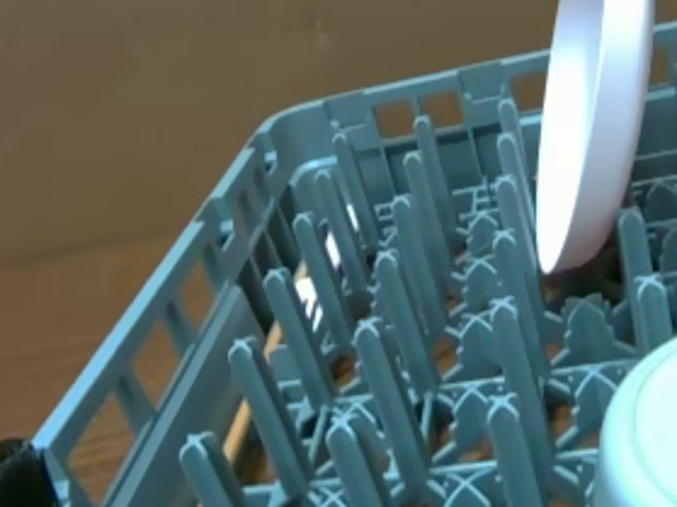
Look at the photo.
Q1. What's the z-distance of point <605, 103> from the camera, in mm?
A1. Maybe 287 millimetres.

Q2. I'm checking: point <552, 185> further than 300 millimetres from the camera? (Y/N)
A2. Y

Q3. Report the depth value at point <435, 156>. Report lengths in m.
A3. 0.480 metres.

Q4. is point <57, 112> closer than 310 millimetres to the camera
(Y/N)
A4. N

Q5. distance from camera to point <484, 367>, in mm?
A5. Maybe 389 millimetres.

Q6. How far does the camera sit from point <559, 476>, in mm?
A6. 310 millimetres, roughly.

